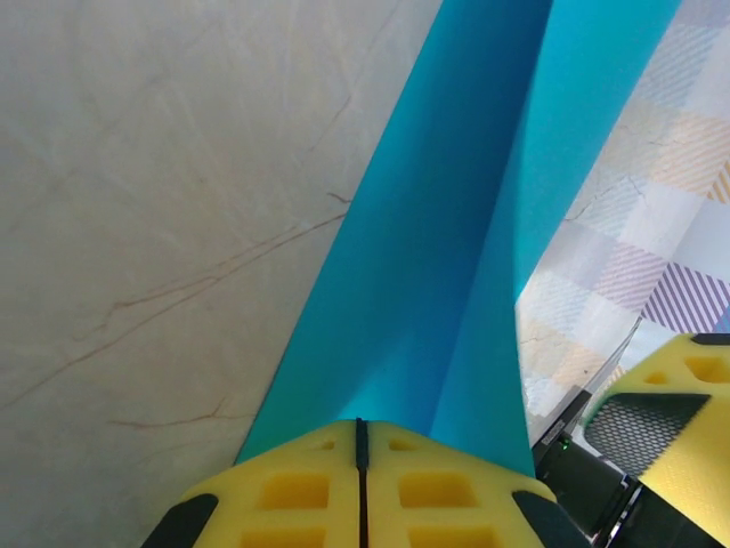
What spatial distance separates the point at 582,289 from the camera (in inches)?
9.06

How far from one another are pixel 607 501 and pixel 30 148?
0.459 metres

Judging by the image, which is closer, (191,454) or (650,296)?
(191,454)

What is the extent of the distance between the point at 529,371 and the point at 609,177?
0.346 ft

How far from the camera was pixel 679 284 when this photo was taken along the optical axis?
576mm

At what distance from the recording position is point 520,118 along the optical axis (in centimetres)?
9.0

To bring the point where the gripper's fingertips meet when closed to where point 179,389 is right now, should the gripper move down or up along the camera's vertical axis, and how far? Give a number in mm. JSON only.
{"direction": "up", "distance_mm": 19}

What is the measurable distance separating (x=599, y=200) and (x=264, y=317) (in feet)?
0.522

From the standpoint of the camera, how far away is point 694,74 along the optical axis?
19.5cm

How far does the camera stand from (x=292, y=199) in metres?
0.061

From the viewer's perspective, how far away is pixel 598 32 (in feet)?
0.342

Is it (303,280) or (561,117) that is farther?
(561,117)

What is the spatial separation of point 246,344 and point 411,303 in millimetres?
37

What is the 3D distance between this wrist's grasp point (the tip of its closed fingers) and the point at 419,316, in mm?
29

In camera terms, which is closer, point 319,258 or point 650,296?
point 319,258

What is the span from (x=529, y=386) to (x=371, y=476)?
0.209m

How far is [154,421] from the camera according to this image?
61 mm

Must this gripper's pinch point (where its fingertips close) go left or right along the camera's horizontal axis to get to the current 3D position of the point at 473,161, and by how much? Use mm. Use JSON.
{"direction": "right", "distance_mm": 21}

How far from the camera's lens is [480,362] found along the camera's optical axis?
85 mm

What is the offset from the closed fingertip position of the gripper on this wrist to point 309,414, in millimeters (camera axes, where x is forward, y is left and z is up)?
(-6, 10, 8)

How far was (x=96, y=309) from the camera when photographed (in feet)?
0.157

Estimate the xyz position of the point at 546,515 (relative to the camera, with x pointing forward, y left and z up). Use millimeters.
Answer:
(58, -24, -31)

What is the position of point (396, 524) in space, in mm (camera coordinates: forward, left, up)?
(56, -5, -31)

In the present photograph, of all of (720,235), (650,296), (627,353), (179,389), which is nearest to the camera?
(179,389)

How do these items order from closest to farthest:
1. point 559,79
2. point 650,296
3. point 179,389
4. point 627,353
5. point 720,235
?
point 179,389 → point 559,79 → point 720,235 → point 650,296 → point 627,353

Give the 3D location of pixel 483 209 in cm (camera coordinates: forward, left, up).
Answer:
(9.4, -2.6, 1.4)

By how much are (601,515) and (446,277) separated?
0.386 m
